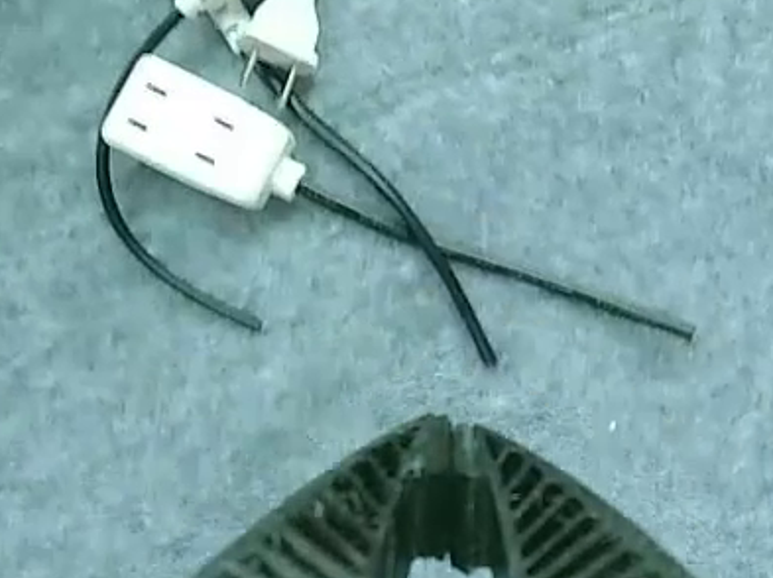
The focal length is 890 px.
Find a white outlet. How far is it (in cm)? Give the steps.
Location: (199, 136)
Edges: (186, 183), (230, 93)
Apparent size = √((230 - 186)² + (183 - 93)²) = 100 px
Physical size ≈ 3.0 cm
Distance = focal length × physical size / apparent size = 890 × 3.0 / 100 = 26.7 cm
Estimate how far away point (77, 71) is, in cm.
28.1
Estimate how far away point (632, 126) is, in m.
0.28
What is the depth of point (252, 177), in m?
0.26
